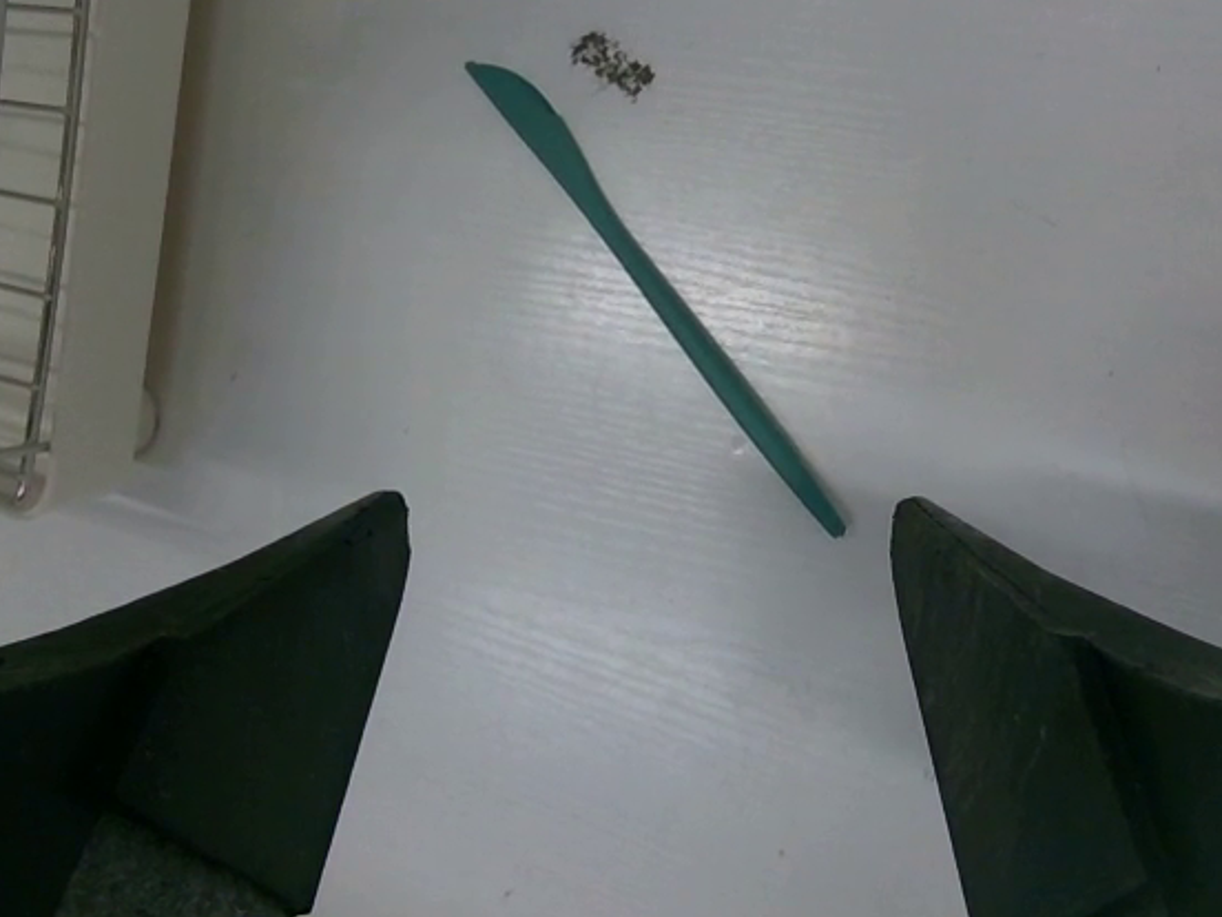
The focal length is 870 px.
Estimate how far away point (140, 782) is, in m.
0.077
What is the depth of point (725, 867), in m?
0.265
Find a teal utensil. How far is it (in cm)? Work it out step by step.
Location: (510, 89)
Endpoints: (493, 67), (844, 524)
Size in the image = √((844 − 493)² + (524 − 67)²) = 576 px
Actual size ≈ 17.9 cm
Distance = focal length × actual size ÷ size in the image = 870 × 17.9 ÷ 576 = 27.0 cm
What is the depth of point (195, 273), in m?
0.323
